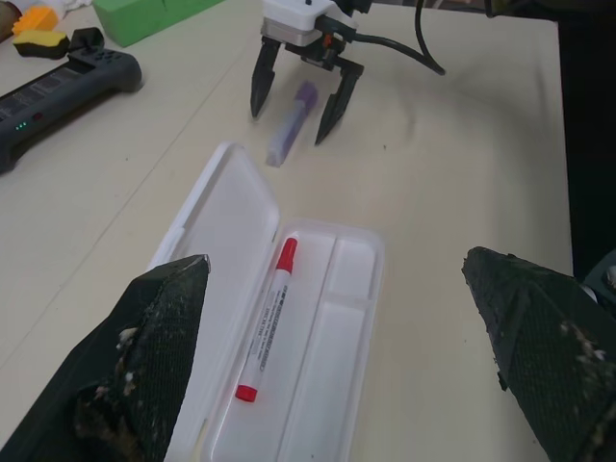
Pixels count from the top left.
From the camera, how far is the surface at (511, 332)? Use a full sentence.
From the look of it, the surface at (511, 332) is 8.0 centimetres from the camera.
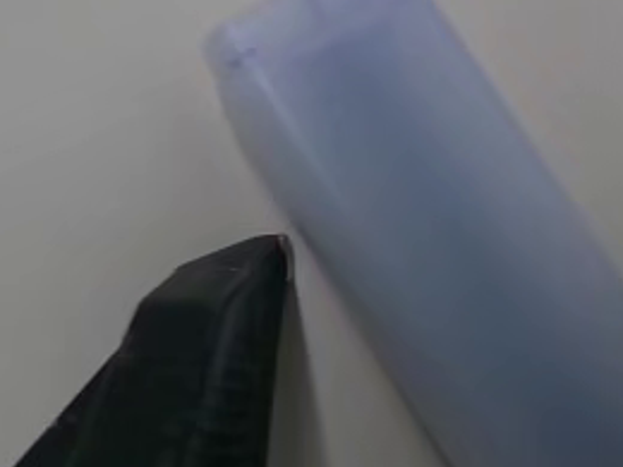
From the camera, how far is the surface at (135, 243)? Use a full sentence.
From the look of it, the surface at (135, 243) is 9.6 centimetres from the camera.
